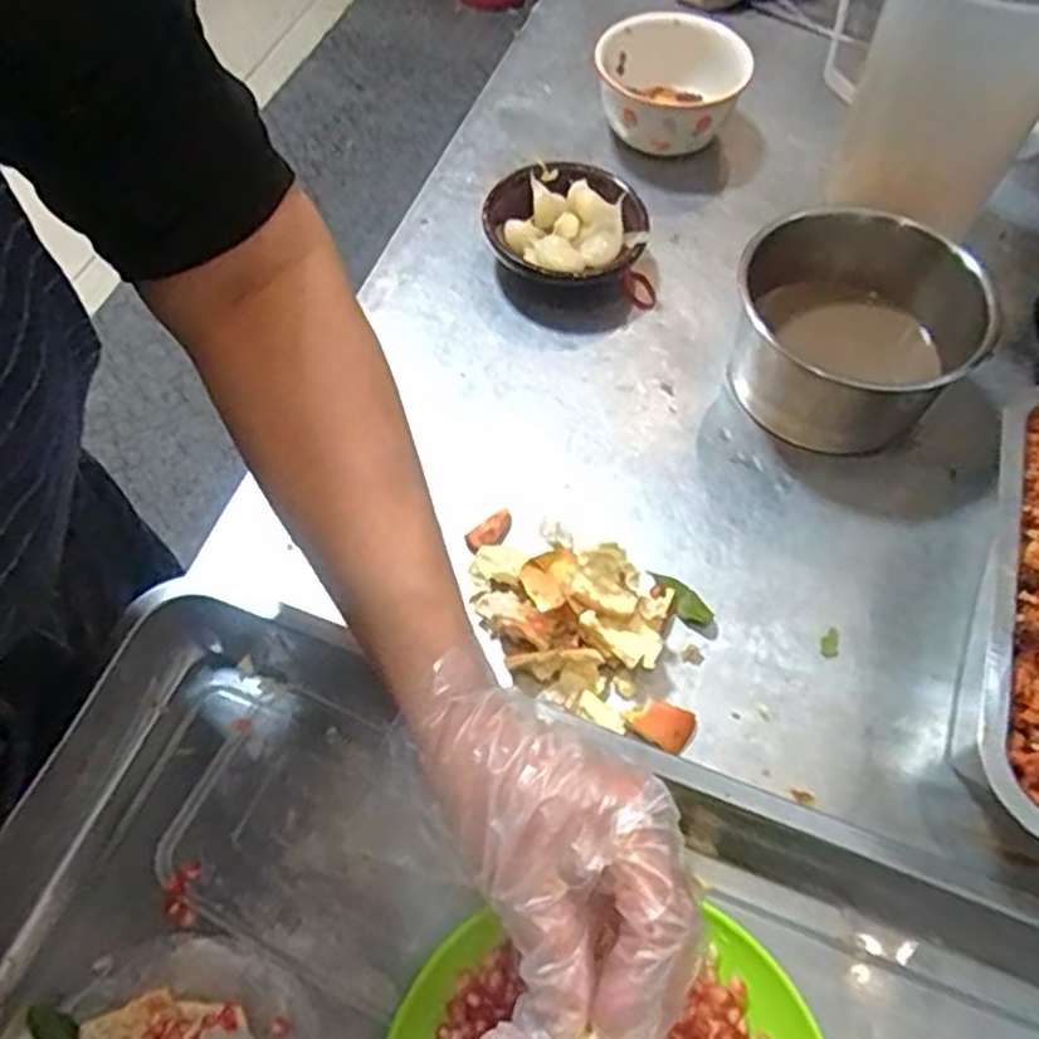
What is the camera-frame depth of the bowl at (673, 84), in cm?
71.4
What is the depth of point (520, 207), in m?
0.613
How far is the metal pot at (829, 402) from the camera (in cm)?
57.2
